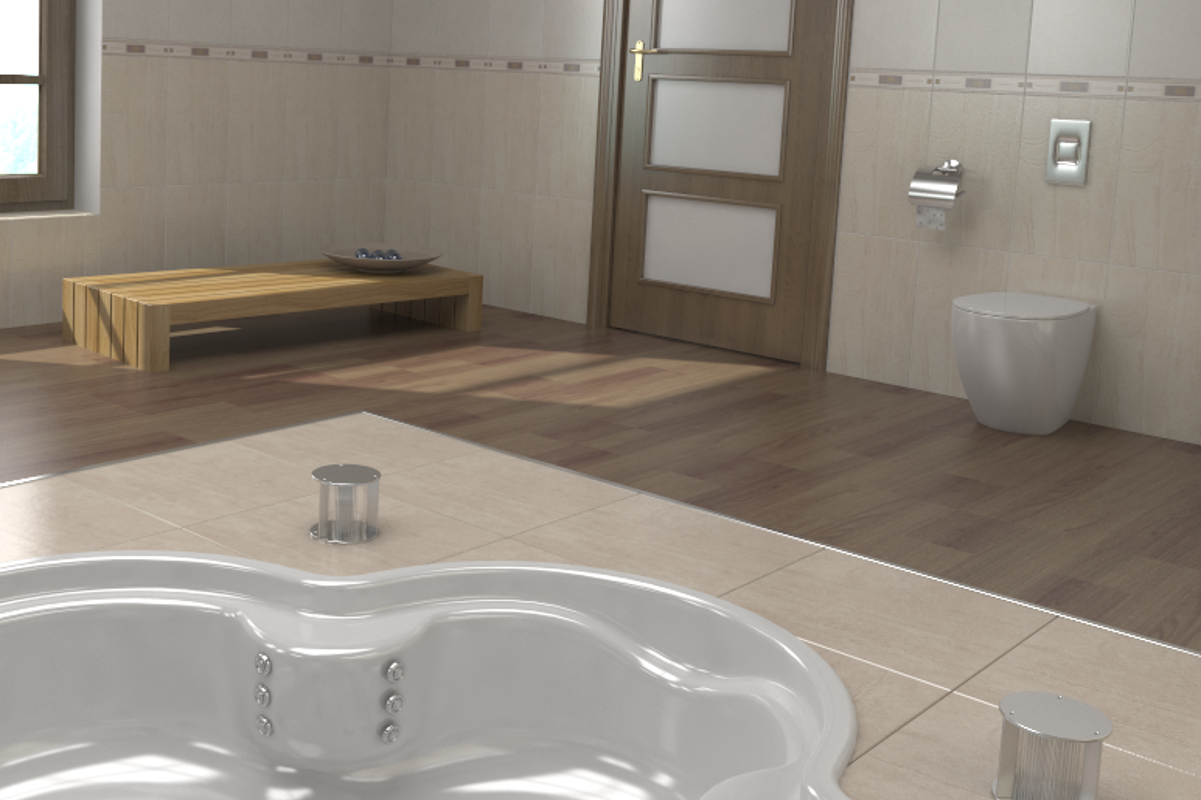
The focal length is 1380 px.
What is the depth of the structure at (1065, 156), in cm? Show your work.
Edge pixels: (1071, 119), (1065, 185)
Actual size ≈ 20.4 cm
Apparent size = sqrt((1071 - 1065)^2 + (185 - 119)^2) = 66 px
Distance from the camera = focal length * actual size / apparent size = 1380 * 20.4 / 66 = 426.5 cm
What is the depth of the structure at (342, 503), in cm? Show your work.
Edge pixels: (346, 463), (346, 543)
Actual size ≈ 17.3 cm
Apparent size = 543 - 463 = 80 px
Distance from the camera = focal length * actual size / apparent size = 1380 * 17.3 / 80 = 298.4 cm
